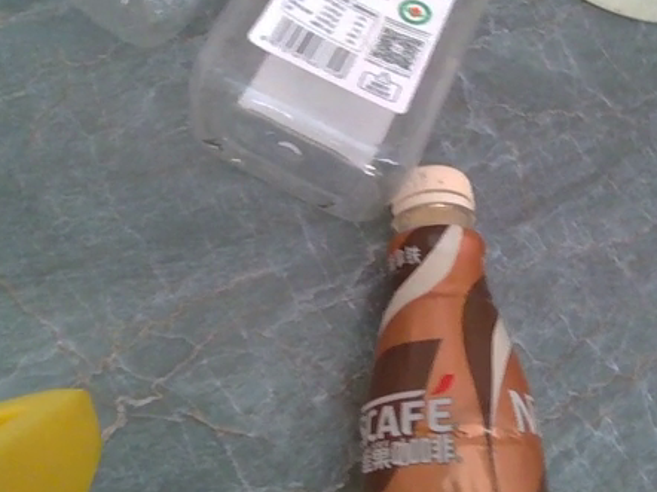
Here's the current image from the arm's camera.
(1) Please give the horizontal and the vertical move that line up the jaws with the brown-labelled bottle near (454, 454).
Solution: 1.9cm to the right, 6.3cm down
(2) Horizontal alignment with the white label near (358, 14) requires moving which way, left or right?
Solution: left
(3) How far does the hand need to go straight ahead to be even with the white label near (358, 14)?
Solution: 15.8cm
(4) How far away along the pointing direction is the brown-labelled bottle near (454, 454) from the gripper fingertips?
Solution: 4.8cm
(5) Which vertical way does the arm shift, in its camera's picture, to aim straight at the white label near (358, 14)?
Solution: up
